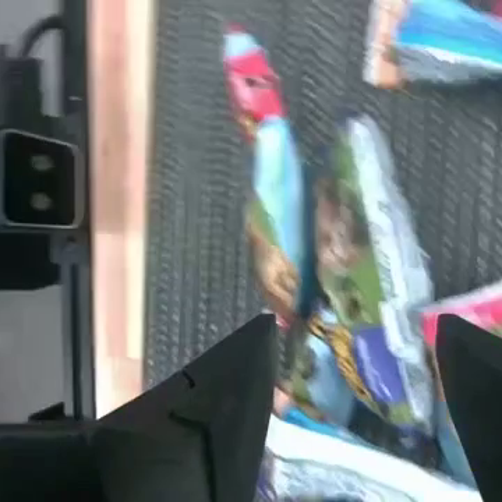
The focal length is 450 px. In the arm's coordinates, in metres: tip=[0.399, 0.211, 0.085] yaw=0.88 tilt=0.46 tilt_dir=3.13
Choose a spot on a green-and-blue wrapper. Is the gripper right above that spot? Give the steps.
Green-and-blue wrapper: at (370, 301)
Spot straight below the gripper: (392, 304)
Offset right in the image ~ -0.008 m
Offset up in the image ~ 0.000 m
Image right, in the arm's axes = (cos(yaw), sin(yaw)) = (cos(0.88), sin(0.88)) = (0.637, 0.771)
Image up, in the arm's axes = (-sin(yaw), cos(yaw)) = (-0.771, 0.637)
Move = offset right * image right + offset up * image up = -0.008 * (0.637, 0.771) + 0.000 * (-0.771, 0.637) = (-0.005, -0.006) m
Goal = tip + move = (0.399, 0.211) + (-0.005, -0.006) = (0.394, 0.205) m
Length of the move = sqrt((-0.005)**2 + (-0.006)**2) = 0.008 m
Lined up (within 0.02 m)? 0.008 < 0.02, so yes
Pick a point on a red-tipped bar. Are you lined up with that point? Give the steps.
Red-tipped bar: at (264, 181)
Spot straight below the gripper: (392, 304)
Offset right in the image ~ -0.050 m
Offset up in the image ~ 0.046 m
Image right, in the arm's axes = (cos(yaw), sin(yaw)) = (cos(0.88), sin(0.88)) = (0.637, 0.771)
Image up, in the arm's axes = (-sin(yaw), cos(yaw)) = (-0.771, 0.637)
Move = offset right * image right + offset up * image up = -0.050 * (0.637, 0.771) + 0.046 * (-0.771, 0.637) = (-0.067, -0.009) m
Goal = tip + move = (0.399, 0.211) + (-0.067, -0.009) = (0.332, 0.202) m
Length of the move = sqrt((-0.067)**2 + (-0.009)**2) = 0.068 m
Lined up (within 0.02 m)? 0.068 >= 0.02, so no
